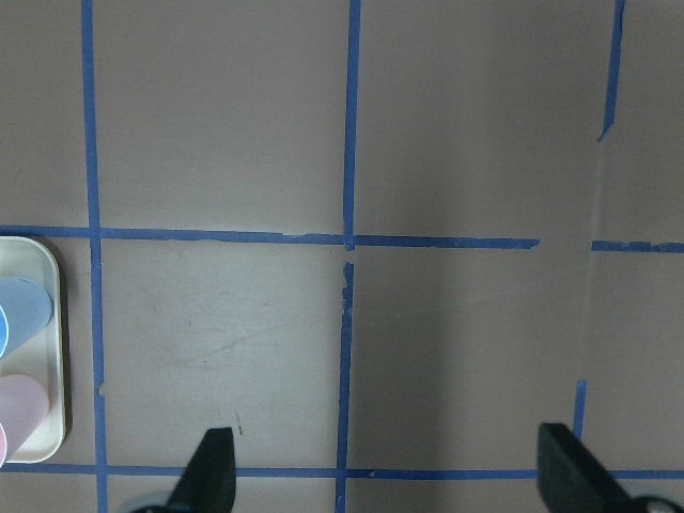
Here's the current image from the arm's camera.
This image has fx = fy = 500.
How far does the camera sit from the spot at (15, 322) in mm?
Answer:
The depth is 405 millimetres.
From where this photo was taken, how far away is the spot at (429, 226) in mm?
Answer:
I'd estimate 478 millimetres.
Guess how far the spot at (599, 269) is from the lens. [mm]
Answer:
Maybe 489 millimetres.
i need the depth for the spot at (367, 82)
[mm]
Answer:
460 millimetres from the camera.
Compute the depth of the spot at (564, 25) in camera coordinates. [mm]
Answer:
458 millimetres or so.
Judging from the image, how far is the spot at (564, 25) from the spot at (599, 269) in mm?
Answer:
I'd say 234 millimetres.
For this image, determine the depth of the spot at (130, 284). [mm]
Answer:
Its depth is about 477 millimetres.
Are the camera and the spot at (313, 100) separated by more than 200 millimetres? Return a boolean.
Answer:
True
